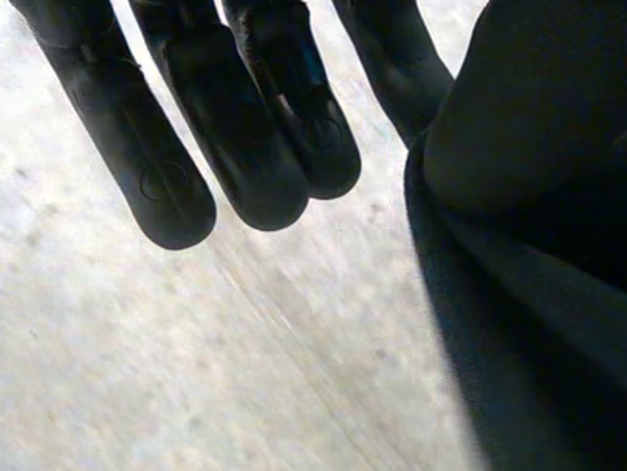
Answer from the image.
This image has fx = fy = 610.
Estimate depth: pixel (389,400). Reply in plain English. It's about 0.690 m away.
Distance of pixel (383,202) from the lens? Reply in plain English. That's 0.778 m.
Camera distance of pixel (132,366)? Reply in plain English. Looks like 0.677 m.
